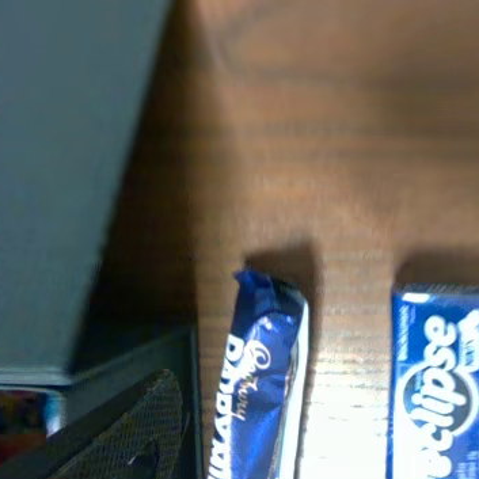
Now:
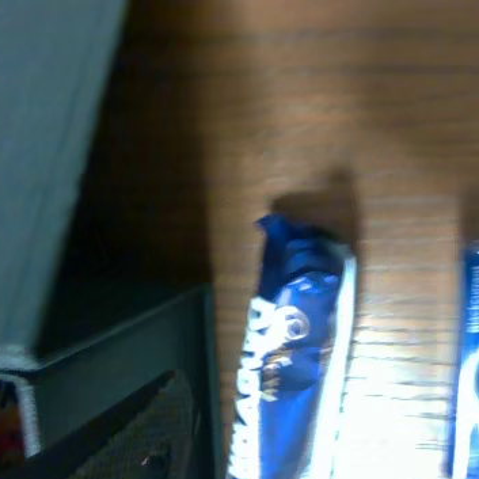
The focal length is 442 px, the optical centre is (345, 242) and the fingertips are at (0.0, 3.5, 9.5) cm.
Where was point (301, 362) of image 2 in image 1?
[267, 388]
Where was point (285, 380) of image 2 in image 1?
[254, 402]
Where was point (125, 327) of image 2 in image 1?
[128, 357]
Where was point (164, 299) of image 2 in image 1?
[159, 335]
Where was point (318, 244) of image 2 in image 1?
[280, 292]
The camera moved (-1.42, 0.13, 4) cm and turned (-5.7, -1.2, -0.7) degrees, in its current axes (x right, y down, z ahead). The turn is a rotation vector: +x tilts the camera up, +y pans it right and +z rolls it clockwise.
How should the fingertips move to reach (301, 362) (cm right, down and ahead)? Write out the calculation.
Same point in image 1: (267, 388)
Lens distortion: small
With the camera's turn undone = (267, 388) rotated by (5.7, 1.2, 0.7) degrees = (277, 339)
Disparity in x = 277 − 301 = -24 px
Pixels from centre = 277 − 345 = -68 px
Depth = (focal length × move right − pixels from centre × move ahead) / disparity = (442 × (-1.42) − (-68) × 4) / (-24) = (-627.64 − (-272)) / (-24) = -355.64 / (-24) = 14.8 cm
Right of the camera = (x − centre x) × depth / focal length = (301 − 345) × 14.8 / 442 = -1.5 cm
Down from the camera = (y − centre y) × depth / focal length = (362 − 242) × 14.8 / 442 = 4.0 cm
Offset = (right, down, depth) − fingertips = (-1.5, 4.0, 14.8) − (0.0, 3.5, 9.5) = (-1.5, 0.5, 5.3) cm
Would the fingertips close on that exact spot? no
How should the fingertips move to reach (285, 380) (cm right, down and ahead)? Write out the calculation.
Same point in image 1: (254, 402)
Lens distortion: small
With the camera's turn undone = (254, 402) rotated by (5.7, 1.2, 0.7) degrees = (265, 352)
Disparity in y = 352 − 380 = -28 px
Pixels from centre = 352 − 242 = 110 px
Depth = (focal length × move down − pixels from centre × move ahead) / disparity = (442 × 0.13 − 110 × 4) / (-28) = (57.46 − 440) / (-28) = -382.54 / (-28) = 13.7 cm
Right of the camera = (x − centre x) × depth / focal length = (285 − 345) × 13.7 / 442 = -1.9 cm
Down from the camera = (y − centre y) × depth / focal length = (380 − 242) × 13.7 / 442 = 4.3 cm
Offset = (right, down, depth) − fingertips = (-1.9, 4.3, 13.7) − (0.0, 3.5, 9.5) = (-1.9, 0.8, 4.2) cm
Would the fingertips close on that exact spot? no
